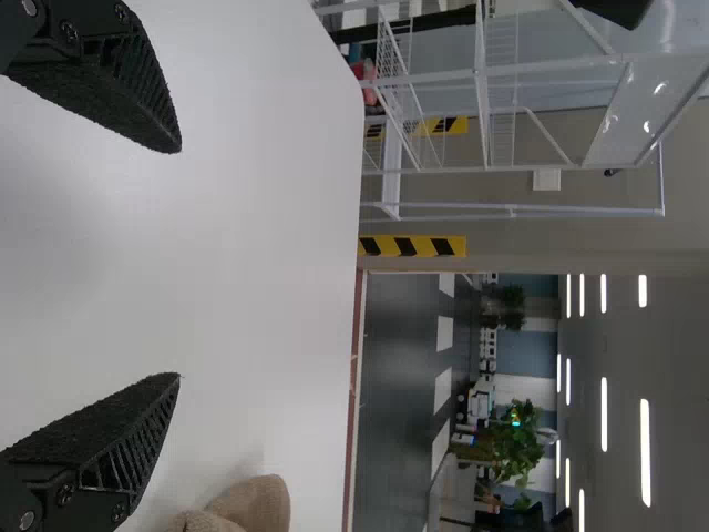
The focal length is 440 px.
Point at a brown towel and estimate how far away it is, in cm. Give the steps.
Location: (257, 503)
Endpoints: (209, 503), (289, 503)
Size in pixels = 289 - 209 = 80 px
Real size: about 6.0 cm
Distance from the camera = focal length * real size / size in pixels = 440 * 6.0 / 80 = 33.0 cm
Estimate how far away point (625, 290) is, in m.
6.38
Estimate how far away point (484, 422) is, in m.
9.10
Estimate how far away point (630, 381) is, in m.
5.98
